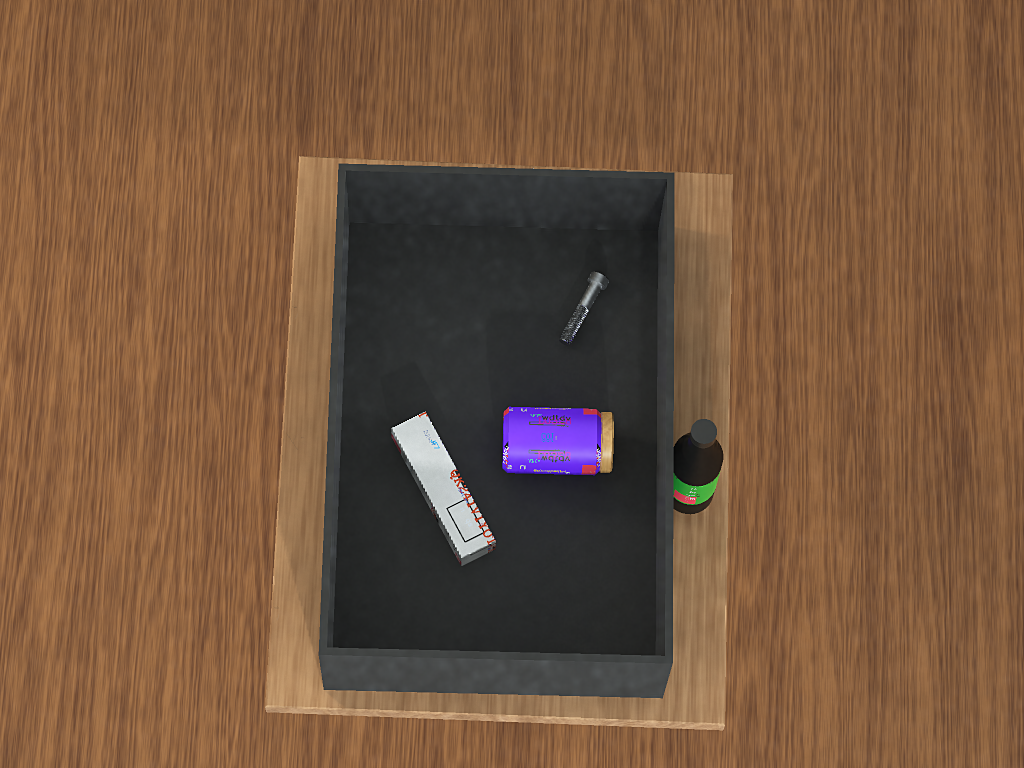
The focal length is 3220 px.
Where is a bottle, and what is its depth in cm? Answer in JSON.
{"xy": [696, 468], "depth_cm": 372.0}
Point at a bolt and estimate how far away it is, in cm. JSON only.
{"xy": [584, 306], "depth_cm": 392.7}
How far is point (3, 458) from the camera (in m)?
4.578
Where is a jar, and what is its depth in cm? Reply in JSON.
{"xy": [557, 441], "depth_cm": 381.0}
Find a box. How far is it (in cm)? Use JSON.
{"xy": [443, 488], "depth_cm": 382.9}
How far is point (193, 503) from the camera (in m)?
4.563
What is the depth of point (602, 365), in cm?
392.4
